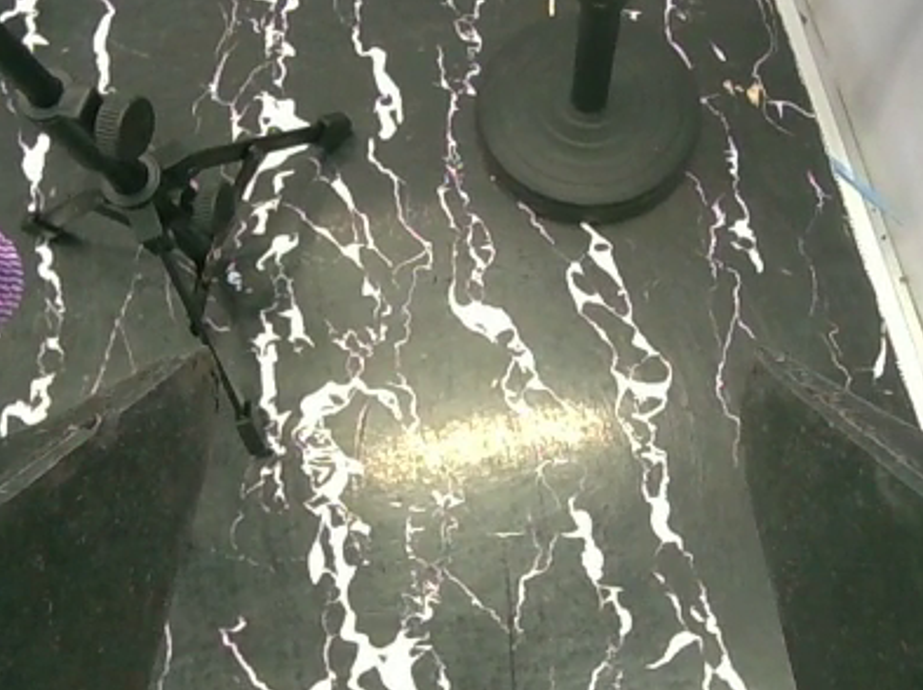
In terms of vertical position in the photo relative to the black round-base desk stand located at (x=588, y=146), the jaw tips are further down.
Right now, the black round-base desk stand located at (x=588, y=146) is 0.294 metres from the gripper tips.
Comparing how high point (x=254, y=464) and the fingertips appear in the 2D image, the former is lower.
